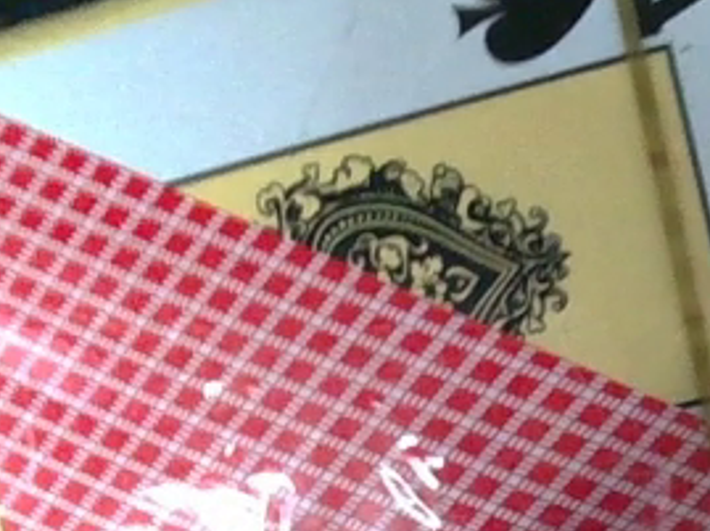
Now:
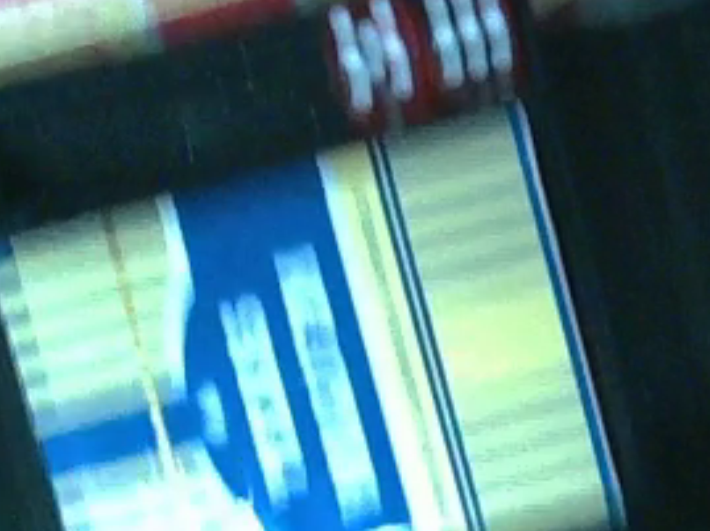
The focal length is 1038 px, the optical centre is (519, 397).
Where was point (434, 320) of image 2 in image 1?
out of view
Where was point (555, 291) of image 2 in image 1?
out of view
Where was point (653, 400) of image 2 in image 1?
out of view
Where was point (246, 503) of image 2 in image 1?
out of view
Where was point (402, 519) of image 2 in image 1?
out of view
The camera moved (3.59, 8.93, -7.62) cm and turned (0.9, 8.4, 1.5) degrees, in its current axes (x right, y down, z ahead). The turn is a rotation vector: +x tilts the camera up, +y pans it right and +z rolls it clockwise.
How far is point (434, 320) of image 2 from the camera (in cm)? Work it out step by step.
Match in image 1: out of view, so can't triangulate
Depth ≈ 16.7 cm
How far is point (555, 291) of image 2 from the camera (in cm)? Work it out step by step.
Match in image 1: out of view, so can't triangulate
Depth ≈ 16.7 cm
